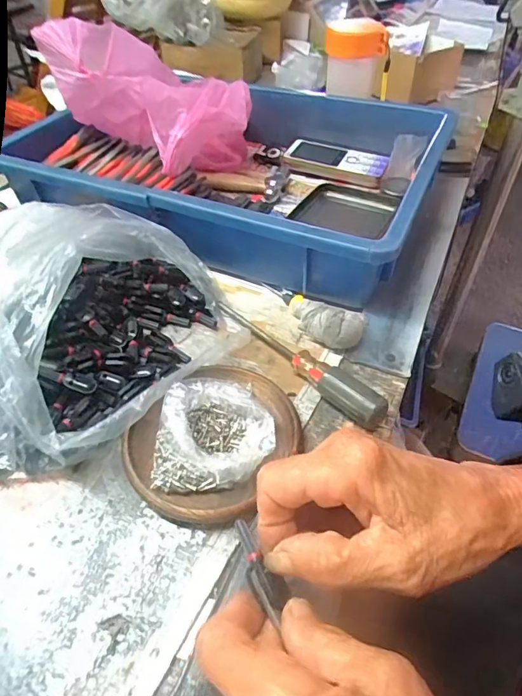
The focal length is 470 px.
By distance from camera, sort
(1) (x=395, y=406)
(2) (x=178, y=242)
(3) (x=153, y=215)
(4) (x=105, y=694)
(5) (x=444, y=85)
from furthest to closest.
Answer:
(5) (x=444, y=85), (3) (x=153, y=215), (2) (x=178, y=242), (1) (x=395, y=406), (4) (x=105, y=694)

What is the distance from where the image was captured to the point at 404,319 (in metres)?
0.393

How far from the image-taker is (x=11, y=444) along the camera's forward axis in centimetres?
29.8

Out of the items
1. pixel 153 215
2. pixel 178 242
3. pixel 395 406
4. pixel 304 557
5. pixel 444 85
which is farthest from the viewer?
pixel 444 85

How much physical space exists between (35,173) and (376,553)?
17.52 inches

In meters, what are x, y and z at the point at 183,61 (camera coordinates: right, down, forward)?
(-0.125, -0.462, 0.760)

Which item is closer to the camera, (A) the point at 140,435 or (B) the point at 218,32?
(A) the point at 140,435

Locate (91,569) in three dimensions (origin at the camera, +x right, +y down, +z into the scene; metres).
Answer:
(-0.097, 0.127, 0.269)

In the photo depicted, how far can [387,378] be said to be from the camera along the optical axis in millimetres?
363

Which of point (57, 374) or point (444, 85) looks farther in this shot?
point (444, 85)

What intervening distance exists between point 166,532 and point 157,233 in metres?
0.228

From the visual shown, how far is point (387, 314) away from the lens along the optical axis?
1.312ft

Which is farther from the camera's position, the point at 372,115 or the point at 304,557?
the point at 372,115

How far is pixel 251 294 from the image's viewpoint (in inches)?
17.04

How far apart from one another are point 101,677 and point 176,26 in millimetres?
826

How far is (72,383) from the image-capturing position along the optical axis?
0.331 metres

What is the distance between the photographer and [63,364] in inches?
13.33

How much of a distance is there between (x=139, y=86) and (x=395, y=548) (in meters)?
0.443

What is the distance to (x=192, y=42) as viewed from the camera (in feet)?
2.424

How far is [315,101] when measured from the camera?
1.847ft

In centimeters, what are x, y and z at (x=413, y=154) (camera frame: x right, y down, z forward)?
(16.2, -20.7, 50.2)

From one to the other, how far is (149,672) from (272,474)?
0.128m
